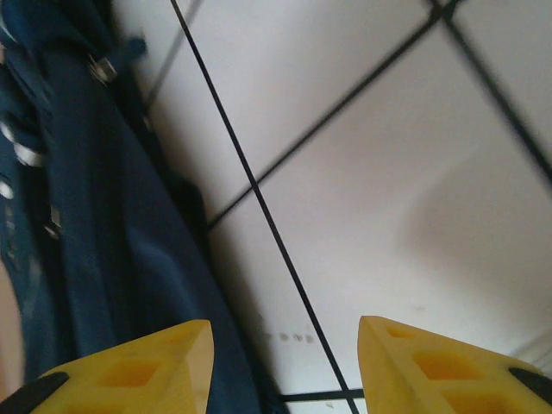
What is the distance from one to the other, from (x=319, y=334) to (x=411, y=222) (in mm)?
68

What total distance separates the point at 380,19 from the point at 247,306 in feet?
0.478

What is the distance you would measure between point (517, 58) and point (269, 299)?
0.135 m

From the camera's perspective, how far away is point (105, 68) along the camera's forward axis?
20.7 cm

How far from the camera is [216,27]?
6.61 inches

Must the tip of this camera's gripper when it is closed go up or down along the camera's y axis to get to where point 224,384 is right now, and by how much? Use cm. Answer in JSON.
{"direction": "down", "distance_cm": 4.5}

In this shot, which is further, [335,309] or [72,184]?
[72,184]

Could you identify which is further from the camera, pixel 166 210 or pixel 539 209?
pixel 166 210

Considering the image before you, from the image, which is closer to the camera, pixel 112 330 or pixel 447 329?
pixel 447 329

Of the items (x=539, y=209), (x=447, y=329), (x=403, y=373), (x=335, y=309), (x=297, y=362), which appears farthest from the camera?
(x=297, y=362)

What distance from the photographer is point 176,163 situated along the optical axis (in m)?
0.217

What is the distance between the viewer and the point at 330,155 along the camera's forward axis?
13.0 cm

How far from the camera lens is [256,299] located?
7.02 inches

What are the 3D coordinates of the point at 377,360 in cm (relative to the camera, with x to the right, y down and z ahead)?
(2.3, 3.4, 7.6)

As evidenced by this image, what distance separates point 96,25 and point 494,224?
0.262 m

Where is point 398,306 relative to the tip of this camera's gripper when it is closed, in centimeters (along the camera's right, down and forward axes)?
(4.1, -0.1, 2.6)

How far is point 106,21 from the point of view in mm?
263

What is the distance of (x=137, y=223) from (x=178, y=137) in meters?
0.069

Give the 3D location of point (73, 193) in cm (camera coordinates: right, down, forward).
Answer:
(-9.7, -0.8, 16.2)

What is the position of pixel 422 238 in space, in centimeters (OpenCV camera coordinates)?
(4.7, 0.9, 10.9)

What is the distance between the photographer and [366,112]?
116 millimetres

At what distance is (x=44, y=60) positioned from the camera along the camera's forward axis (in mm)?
193

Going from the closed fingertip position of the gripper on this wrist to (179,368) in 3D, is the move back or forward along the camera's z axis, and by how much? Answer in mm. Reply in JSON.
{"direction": "back", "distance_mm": 26}

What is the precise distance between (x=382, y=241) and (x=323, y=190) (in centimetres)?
3.0

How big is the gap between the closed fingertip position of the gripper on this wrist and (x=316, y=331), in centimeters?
6.2

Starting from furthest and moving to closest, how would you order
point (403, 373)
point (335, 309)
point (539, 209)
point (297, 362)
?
1. point (297, 362)
2. point (335, 309)
3. point (539, 209)
4. point (403, 373)

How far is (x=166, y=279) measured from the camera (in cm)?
16.2
